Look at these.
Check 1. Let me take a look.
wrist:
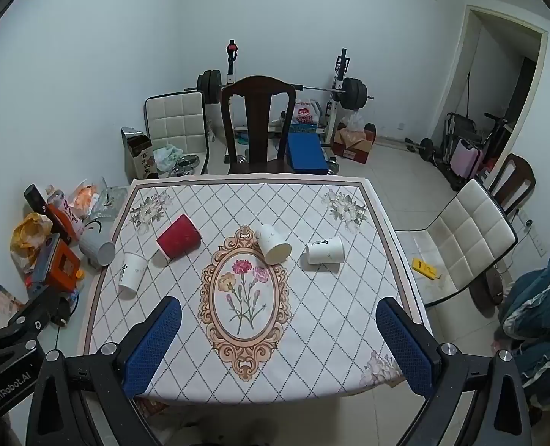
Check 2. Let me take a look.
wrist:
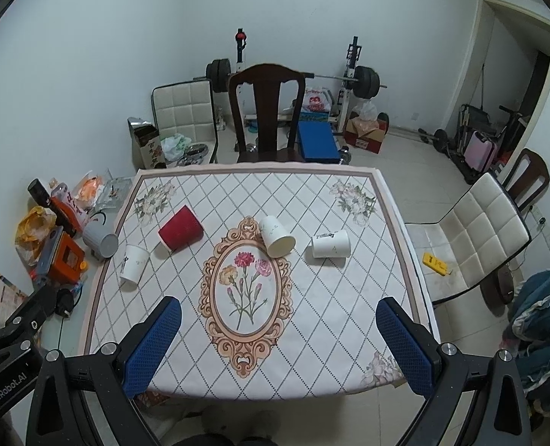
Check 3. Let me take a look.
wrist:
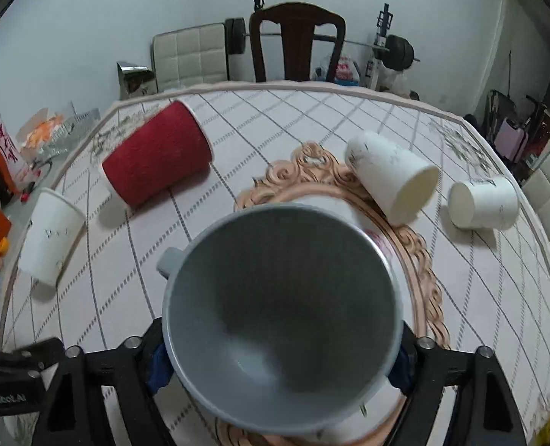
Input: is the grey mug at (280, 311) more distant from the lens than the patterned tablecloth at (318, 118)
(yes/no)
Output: No
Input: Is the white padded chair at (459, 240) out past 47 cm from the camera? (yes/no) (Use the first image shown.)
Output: Yes
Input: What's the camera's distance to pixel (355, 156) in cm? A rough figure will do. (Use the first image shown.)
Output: Somewhere near 223 cm.
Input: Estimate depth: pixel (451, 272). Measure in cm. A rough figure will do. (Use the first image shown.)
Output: It's 91 cm away.
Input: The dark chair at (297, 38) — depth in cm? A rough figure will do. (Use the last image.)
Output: Roughly 78 cm from the viewpoint.
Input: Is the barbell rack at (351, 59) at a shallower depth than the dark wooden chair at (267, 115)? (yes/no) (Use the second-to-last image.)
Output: No
